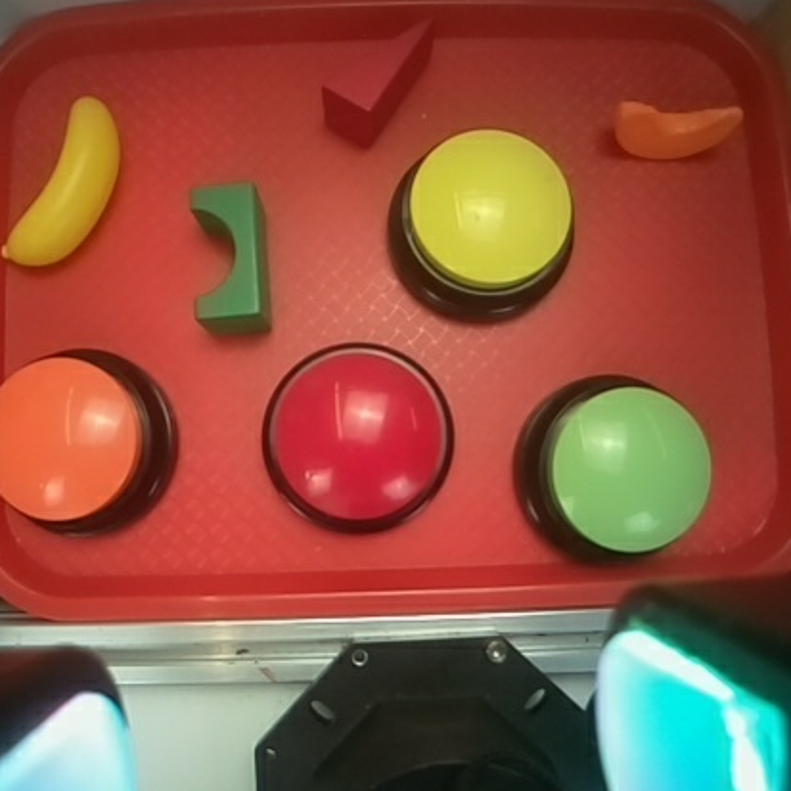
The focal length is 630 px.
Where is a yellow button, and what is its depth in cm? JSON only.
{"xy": [491, 209], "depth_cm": 28.0}
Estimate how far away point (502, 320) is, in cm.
31.3
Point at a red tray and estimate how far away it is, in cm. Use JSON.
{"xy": [368, 575], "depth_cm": 30.7}
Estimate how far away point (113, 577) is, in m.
0.307
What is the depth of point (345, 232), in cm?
31.5
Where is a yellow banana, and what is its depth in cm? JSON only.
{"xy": [66, 179], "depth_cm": 29.7}
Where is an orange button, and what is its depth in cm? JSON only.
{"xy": [66, 437], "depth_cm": 27.4}
